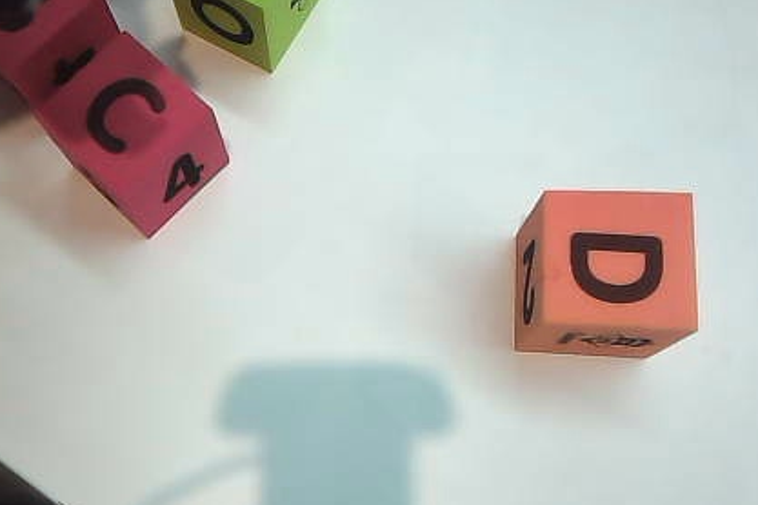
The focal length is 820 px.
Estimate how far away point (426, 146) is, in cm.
36.0
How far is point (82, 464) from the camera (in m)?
0.340
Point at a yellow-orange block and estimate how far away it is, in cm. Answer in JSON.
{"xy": [608, 277], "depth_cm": 28.9}
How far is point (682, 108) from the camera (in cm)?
35.4
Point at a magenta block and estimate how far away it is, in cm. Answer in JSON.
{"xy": [135, 129], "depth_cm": 31.8}
